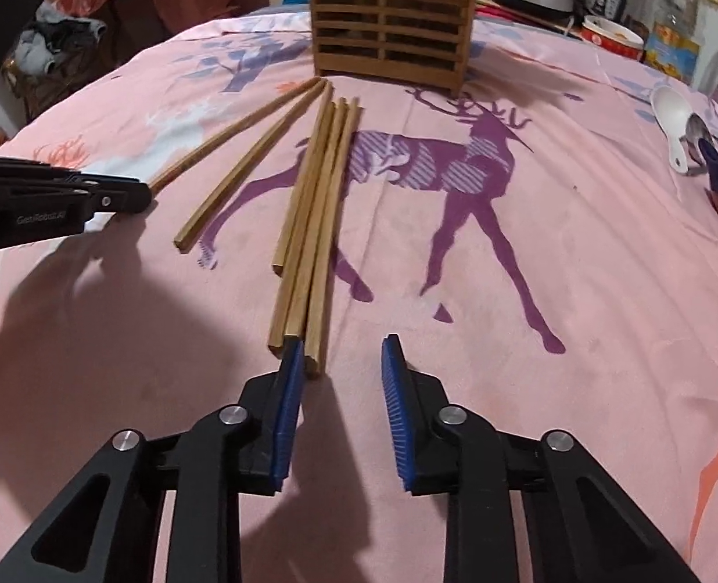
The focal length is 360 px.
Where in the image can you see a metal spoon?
(700, 133)

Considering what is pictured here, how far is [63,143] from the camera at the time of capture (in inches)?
9.56

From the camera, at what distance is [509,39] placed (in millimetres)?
380

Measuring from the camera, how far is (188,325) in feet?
0.462

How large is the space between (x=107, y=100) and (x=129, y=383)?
1.234 feet

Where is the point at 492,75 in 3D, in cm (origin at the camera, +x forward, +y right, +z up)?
(29.3, 13.8, 21.3)

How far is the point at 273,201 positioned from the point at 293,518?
154 millimetres

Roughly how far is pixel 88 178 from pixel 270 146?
4.77 inches

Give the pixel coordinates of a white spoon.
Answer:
(675, 117)

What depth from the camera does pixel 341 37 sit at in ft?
0.859

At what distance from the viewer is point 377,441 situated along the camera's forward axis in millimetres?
115

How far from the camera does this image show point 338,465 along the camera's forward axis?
11.0 centimetres

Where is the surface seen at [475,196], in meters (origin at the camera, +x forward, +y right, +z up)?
(0.184, 0.064, 0.051)

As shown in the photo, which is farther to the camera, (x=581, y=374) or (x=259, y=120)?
(x=259, y=120)

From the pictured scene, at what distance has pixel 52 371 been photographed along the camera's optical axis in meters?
0.121

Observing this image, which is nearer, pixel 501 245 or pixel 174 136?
pixel 501 245

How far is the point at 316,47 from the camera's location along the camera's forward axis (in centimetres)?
27.7

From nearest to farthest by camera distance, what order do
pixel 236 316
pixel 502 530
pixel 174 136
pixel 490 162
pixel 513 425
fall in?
pixel 502 530, pixel 513 425, pixel 236 316, pixel 490 162, pixel 174 136

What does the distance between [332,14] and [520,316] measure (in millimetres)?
292
